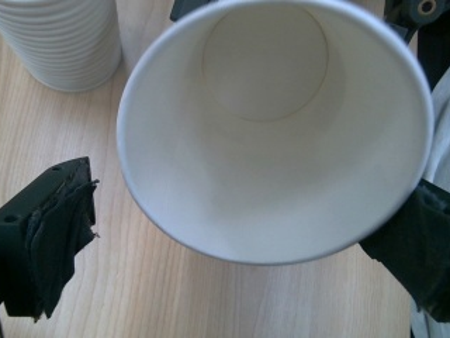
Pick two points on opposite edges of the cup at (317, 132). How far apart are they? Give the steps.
Actual size ~ 7.5 cm
Edges: (117, 132), (431, 132)
Size in the image = 431 - 117 = 314 px
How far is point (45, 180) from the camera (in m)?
0.08
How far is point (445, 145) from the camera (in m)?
0.26
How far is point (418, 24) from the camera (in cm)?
10.2
